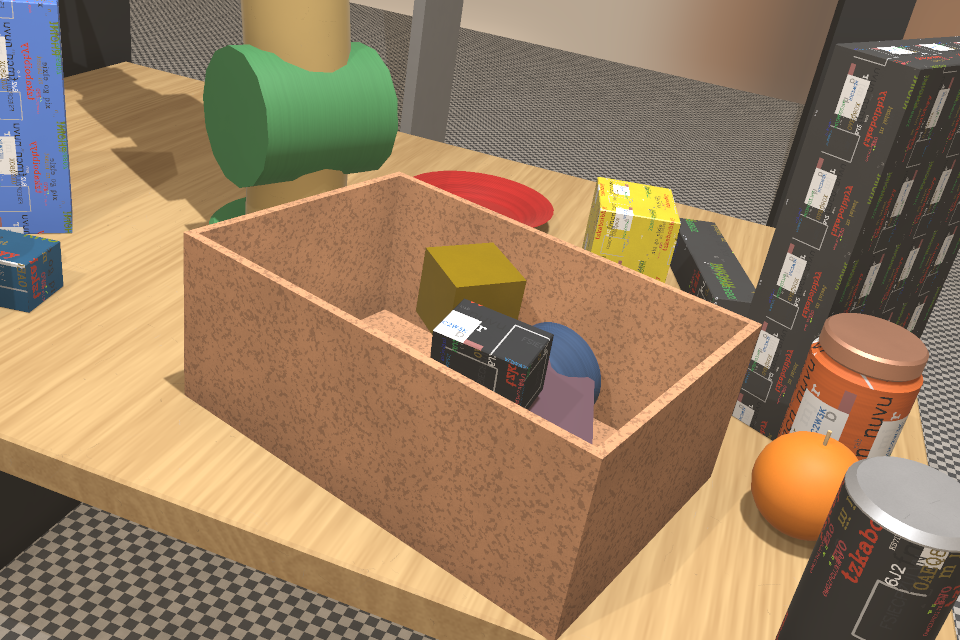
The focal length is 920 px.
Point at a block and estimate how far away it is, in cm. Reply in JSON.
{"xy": [467, 281], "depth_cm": 57.6}
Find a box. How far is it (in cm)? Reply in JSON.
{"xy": [861, 211], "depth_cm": 58.9}
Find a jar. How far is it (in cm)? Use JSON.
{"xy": [858, 384], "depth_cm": 57.7}
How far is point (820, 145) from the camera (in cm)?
59.9
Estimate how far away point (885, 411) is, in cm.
58.1
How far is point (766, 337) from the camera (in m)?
0.66
